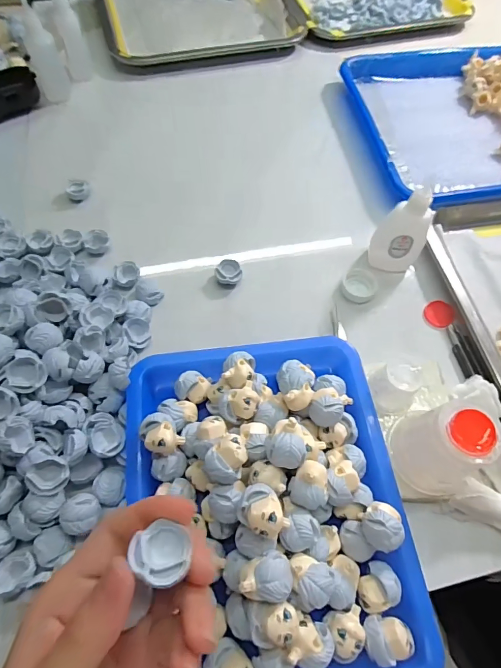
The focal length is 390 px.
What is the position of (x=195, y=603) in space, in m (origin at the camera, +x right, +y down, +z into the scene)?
(-0.021, 0.103, 0.150)

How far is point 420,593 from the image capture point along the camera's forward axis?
0.23 meters

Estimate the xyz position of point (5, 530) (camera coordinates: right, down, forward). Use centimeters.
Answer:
(-15.2, 12.1, 24.1)

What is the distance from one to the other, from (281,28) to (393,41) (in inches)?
6.52

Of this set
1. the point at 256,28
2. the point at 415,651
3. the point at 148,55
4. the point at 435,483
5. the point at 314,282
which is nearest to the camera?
the point at 415,651

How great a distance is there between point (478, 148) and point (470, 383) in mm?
294

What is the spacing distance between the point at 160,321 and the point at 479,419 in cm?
24.2

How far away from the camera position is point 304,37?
0.52 metres

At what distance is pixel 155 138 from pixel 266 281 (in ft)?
0.80

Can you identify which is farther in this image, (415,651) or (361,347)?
(361,347)

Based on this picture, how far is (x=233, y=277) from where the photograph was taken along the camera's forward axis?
0.34m

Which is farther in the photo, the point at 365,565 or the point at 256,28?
the point at 256,28

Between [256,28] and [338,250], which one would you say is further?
[256,28]

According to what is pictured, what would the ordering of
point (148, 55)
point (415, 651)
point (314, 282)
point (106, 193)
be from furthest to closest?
point (148, 55), point (106, 193), point (314, 282), point (415, 651)

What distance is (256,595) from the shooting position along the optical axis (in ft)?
0.67

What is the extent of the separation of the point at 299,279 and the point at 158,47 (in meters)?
0.40

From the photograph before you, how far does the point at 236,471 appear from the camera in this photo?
23.4 centimetres

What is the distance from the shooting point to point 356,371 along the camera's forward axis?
293 mm

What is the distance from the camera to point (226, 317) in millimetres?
341

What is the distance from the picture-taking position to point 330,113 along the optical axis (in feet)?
1.54

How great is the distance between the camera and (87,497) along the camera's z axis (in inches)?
9.77

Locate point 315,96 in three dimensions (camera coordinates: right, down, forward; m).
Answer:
(0.082, -0.300, 0.492)

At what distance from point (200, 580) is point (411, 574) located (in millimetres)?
149
